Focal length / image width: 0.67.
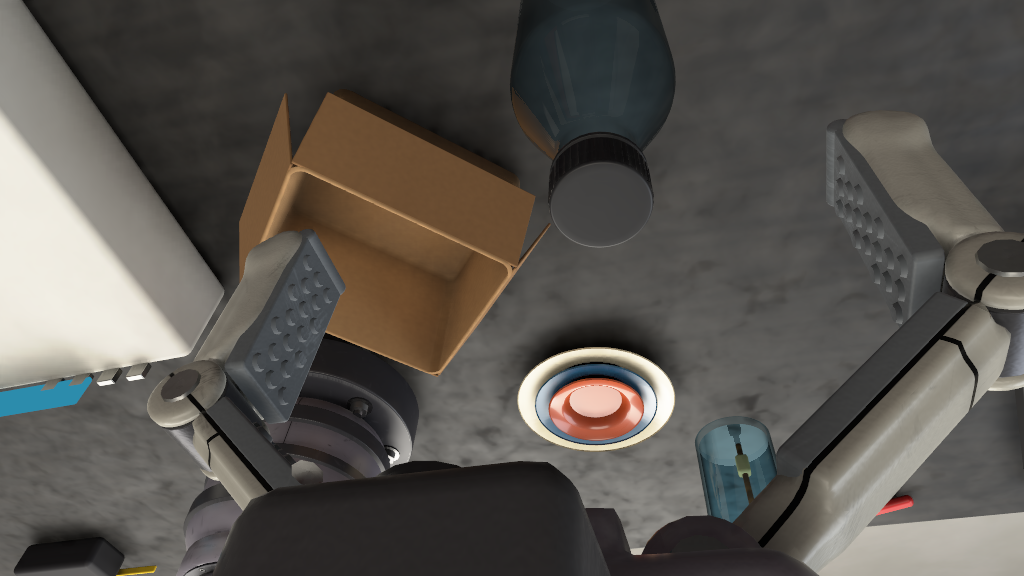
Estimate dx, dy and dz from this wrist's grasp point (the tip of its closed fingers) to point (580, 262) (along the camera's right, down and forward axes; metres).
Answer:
(0.052, -0.008, 0.490)

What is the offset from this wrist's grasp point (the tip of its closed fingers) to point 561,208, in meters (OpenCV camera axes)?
(0.008, -0.012, 0.098)

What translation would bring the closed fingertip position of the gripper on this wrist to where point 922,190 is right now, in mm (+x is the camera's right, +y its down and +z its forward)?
(46, 1, -36)

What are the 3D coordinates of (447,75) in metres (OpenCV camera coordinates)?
(-0.048, -0.157, 0.514)

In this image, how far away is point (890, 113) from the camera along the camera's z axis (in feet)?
0.356

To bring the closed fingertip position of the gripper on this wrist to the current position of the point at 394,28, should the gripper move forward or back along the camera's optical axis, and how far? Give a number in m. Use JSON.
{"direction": "forward", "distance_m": 0.365}

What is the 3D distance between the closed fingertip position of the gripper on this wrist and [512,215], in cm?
36.3

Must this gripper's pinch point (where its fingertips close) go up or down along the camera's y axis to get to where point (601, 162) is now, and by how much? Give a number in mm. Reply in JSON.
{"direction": "up", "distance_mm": 24}

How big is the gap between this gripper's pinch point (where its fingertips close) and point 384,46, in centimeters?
41.9

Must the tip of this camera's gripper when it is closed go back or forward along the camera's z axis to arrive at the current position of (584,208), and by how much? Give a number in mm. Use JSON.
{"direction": "forward", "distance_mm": 98}

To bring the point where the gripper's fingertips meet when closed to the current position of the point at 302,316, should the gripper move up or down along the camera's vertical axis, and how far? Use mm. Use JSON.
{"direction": "down", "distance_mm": 20}

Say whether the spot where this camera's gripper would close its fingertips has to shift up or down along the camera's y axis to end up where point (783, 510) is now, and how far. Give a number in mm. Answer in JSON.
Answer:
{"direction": "down", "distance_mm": 37}

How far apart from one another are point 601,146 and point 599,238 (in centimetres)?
3.1

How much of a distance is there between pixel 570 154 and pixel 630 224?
0.030 m

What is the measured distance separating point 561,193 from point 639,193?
0.025 meters

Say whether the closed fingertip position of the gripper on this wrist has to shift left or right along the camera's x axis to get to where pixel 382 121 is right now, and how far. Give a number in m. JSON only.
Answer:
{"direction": "left", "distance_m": 0.096}

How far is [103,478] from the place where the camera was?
88.1cm

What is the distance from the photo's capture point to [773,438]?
759 millimetres

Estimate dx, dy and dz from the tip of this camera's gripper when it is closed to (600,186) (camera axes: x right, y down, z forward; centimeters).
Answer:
(2.0, -1.8, 9.2)

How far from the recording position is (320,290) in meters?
0.133
